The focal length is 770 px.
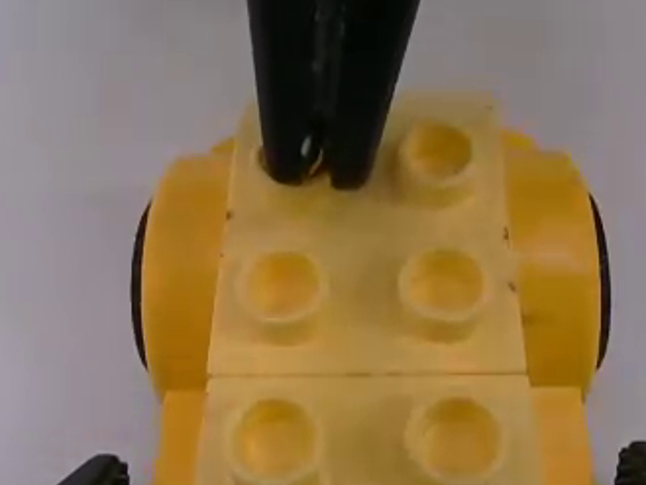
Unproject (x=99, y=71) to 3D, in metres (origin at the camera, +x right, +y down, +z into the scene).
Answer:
(-0.045, -0.034, 0.155)

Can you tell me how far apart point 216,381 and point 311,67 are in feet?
0.102

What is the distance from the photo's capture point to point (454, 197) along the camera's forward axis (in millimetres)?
81

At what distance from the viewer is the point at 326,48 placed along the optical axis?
0.069m

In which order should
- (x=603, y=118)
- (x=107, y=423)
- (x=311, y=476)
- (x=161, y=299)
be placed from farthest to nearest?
(x=603, y=118), (x=107, y=423), (x=161, y=299), (x=311, y=476)

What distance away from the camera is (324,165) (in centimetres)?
8.4

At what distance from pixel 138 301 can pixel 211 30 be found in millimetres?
83

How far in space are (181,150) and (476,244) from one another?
0.078 meters

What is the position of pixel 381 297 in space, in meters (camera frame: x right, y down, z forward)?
(0.006, 0.005, 0.077)

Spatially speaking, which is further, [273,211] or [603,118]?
[603,118]

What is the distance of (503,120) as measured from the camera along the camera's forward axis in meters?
0.141

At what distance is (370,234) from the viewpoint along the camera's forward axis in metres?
0.080

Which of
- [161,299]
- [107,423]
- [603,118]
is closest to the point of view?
[161,299]

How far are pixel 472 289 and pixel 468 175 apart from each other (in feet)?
0.041

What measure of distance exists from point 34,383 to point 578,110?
10.5cm

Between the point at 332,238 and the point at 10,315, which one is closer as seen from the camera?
the point at 332,238

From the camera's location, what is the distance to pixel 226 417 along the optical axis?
7.3cm

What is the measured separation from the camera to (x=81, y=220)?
13.6 centimetres

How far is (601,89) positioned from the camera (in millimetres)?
144

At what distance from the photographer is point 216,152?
0.103 meters

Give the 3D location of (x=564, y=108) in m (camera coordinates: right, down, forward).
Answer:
(0.046, -0.025, 0.142)

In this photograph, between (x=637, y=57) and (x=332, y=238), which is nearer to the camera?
(x=332, y=238)
